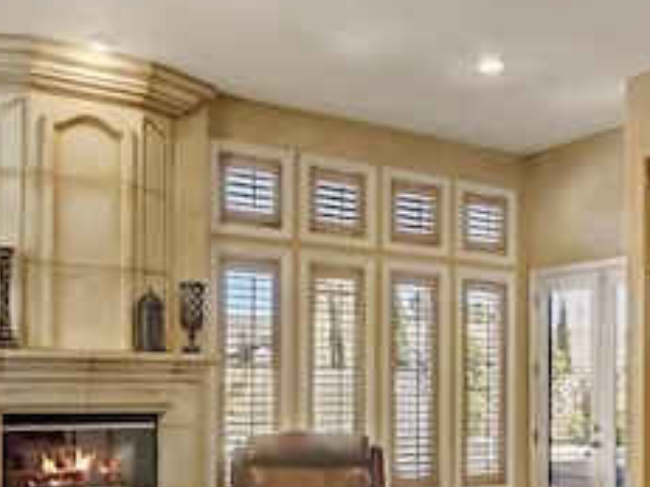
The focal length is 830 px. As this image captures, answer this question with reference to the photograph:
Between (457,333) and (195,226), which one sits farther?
(457,333)

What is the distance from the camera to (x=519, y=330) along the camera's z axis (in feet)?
24.3

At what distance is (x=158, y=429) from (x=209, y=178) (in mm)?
1864

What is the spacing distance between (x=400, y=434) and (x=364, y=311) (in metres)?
1.07

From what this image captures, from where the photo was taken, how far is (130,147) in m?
5.70

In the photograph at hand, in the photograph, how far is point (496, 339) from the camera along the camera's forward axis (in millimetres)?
7331

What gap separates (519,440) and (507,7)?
391 cm

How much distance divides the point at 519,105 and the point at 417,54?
125 cm

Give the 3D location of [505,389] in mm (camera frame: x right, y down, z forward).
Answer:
(1607, 1325, 7293)

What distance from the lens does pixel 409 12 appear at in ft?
16.3

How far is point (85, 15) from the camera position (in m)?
5.02

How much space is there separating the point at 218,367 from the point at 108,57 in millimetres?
2195

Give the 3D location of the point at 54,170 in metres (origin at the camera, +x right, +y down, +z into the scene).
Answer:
(-1.72, -0.43, 5.44)

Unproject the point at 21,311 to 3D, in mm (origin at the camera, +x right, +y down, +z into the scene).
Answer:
(-1897, 443, 5189)

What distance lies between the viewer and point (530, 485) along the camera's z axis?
7.20 metres

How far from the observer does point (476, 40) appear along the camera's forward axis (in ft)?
17.5

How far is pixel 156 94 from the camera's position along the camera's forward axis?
578 centimetres

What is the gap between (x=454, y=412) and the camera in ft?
22.8

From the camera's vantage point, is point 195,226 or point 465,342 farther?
point 465,342

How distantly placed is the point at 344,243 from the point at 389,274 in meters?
0.48
